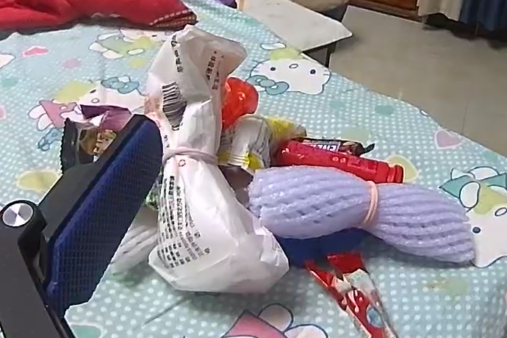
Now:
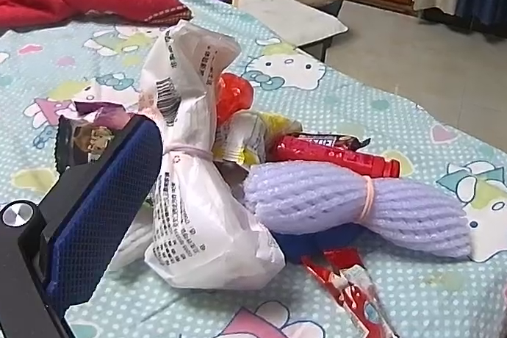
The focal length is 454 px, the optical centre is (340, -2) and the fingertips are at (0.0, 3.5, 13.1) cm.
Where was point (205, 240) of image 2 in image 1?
[210, 243]
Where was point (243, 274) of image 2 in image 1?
[248, 277]
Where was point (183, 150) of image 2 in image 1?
[188, 154]
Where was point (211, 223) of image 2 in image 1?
[216, 226]
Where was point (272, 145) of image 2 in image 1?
[277, 150]
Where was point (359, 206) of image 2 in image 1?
[363, 210]
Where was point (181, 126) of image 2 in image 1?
[186, 130]
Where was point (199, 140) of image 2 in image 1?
[204, 144]
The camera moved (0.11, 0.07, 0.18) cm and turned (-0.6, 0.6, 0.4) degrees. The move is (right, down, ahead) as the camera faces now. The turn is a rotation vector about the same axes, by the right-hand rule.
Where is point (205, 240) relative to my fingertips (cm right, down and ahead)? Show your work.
Same point in image 1: (210, 243)
Lens distortion: too large to triangulate
Estimated depth ≈ 19.6 cm
Right of the camera ≈ -6.7 cm
Down from the camera ≈ 12.1 cm
From the fingertips = (right, down, depth) − fingertips = (-6.7, 12.1, 19.6) − (0.0, 3.5, 13.1) = (-6.7, 8.6, 6.5) cm
Between the fingers? no
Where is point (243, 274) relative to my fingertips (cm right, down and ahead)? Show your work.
Same point in image 1: (248, 277)
Lens distortion: too large to triangulate
Estimated depth ≈ 19.3 cm
Right of the camera ≈ -4.8 cm
Down from the camera ≈ 13.8 cm
From the fingertips = (right, down, depth) − fingertips = (-4.8, 13.8, 19.3) − (0.0, 3.5, 13.1) = (-4.8, 10.3, 6.2) cm
Between the fingers? no
